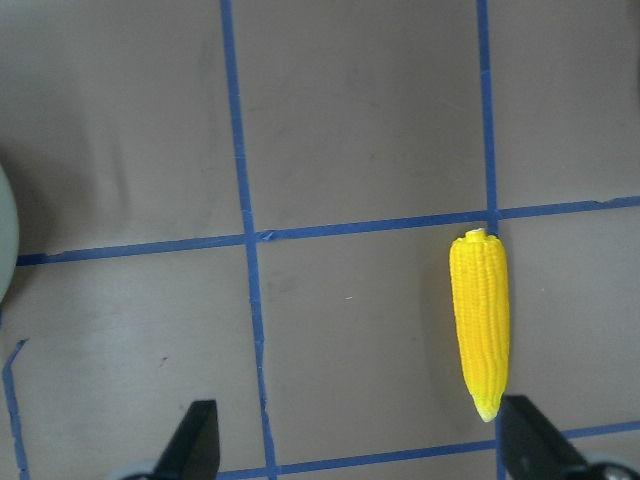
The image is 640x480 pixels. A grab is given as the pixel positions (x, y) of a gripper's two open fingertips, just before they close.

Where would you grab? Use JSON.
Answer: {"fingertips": [[439, 323], [513, 312]]}

